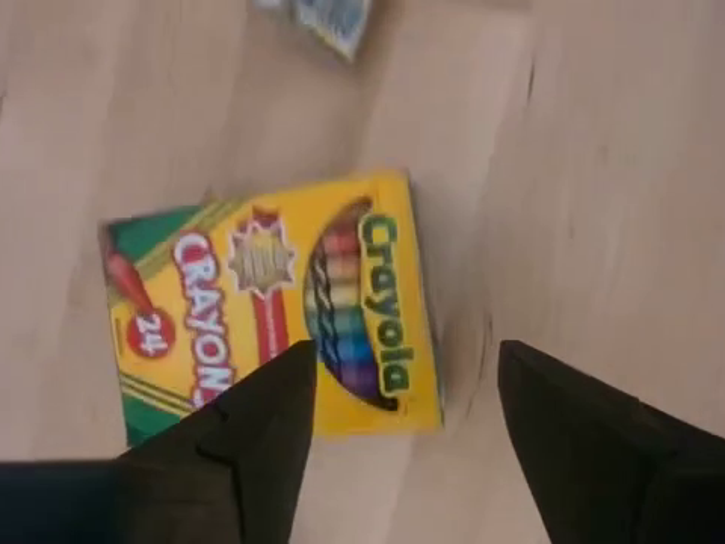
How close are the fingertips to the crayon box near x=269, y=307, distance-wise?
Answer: roughly 51 millimetres
